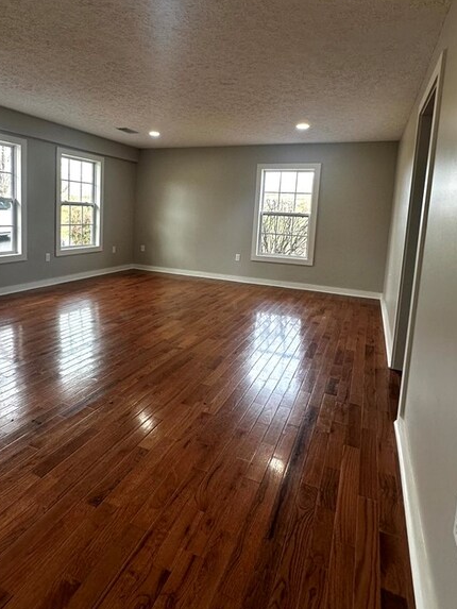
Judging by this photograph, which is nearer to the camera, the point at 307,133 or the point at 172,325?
the point at 172,325

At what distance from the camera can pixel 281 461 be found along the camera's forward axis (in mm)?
2078

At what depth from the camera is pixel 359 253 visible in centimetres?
599

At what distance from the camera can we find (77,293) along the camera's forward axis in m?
5.28

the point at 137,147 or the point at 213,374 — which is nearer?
the point at 213,374

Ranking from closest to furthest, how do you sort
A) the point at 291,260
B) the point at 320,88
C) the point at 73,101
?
the point at 320,88
the point at 73,101
the point at 291,260

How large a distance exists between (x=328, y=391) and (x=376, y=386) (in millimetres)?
408

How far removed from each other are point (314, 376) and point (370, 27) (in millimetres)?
2471

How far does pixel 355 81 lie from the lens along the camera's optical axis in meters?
3.00

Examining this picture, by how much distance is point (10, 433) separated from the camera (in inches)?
83.0

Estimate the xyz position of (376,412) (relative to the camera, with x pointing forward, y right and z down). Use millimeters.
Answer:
(2630, 961, 680)

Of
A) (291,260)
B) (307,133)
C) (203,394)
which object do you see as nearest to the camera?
(203,394)

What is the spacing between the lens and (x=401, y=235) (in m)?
3.63

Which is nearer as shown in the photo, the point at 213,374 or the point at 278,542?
the point at 278,542

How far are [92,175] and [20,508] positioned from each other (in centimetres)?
572

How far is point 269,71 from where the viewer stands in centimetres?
284

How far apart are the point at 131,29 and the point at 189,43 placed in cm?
41

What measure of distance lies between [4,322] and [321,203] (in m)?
4.84

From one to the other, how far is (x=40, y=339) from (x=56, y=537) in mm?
2326

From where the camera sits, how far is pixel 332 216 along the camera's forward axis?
6.04 metres

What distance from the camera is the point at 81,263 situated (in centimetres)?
623

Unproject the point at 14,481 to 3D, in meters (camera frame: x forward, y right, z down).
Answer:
(1.77, -0.98, 0.79)

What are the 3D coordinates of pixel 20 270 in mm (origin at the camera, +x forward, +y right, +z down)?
(5175, -3010, -515)
